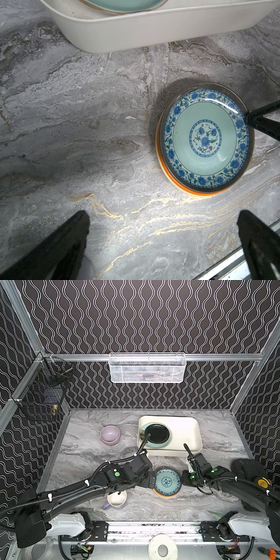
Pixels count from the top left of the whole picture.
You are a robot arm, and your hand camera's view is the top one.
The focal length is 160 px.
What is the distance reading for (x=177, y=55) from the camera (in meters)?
0.252

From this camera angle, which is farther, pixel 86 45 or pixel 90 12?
pixel 90 12

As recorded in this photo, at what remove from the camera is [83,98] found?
23.5 cm

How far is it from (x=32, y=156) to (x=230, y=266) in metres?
0.323

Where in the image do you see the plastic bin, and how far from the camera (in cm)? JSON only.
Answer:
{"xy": [162, 29], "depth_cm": 20.1}

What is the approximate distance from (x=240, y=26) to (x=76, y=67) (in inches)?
10.85

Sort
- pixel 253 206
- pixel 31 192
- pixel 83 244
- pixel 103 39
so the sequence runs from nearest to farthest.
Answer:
pixel 83 244
pixel 103 39
pixel 31 192
pixel 253 206

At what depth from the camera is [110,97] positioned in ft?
0.782

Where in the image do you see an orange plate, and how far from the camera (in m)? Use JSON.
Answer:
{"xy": [195, 193], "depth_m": 0.218}

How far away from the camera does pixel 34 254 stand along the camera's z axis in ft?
0.239

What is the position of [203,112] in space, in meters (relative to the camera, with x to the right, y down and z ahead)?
(0.100, -0.041, 0.233)

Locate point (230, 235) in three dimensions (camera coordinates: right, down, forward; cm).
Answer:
(14.6, 14.3, 24.0)

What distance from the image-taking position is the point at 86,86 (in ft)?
0.776

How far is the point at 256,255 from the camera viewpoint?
0.248 ft

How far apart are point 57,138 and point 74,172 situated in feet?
0.159

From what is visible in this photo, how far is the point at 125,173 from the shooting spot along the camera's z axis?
0.766 ft

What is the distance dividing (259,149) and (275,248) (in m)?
0.252

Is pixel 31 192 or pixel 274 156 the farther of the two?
pixel 274 156

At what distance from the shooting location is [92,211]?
8.94 inches

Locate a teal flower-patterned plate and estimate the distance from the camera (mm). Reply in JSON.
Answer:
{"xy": [204, 139], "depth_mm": 235}
